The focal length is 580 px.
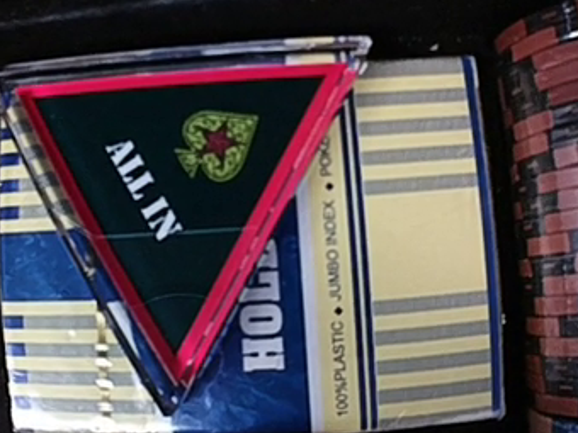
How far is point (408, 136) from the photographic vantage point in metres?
0.10

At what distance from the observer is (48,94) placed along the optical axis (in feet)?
0.32

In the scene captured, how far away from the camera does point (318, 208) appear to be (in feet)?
0.32

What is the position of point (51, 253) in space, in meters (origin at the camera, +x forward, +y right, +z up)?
(0.099, -0.043, -0.007)

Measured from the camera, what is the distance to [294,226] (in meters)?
0.10

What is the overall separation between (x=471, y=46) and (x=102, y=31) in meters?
0.07

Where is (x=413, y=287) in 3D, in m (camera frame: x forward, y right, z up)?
(0.096, 0.021, -0.012)

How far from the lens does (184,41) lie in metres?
0.10

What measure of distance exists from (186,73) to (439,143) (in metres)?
0.04

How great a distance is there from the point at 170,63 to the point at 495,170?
0.198ft

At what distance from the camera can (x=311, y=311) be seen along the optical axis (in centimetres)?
9.6

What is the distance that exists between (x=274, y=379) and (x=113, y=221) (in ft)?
0.12

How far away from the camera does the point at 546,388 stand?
0.09m

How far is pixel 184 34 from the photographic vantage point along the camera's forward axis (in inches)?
3.68

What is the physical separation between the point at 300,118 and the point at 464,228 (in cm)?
3.4

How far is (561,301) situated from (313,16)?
2.45 inches

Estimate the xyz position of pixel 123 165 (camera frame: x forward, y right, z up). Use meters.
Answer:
(0.095, -0.028, 0.008)

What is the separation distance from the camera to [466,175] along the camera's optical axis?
97mm
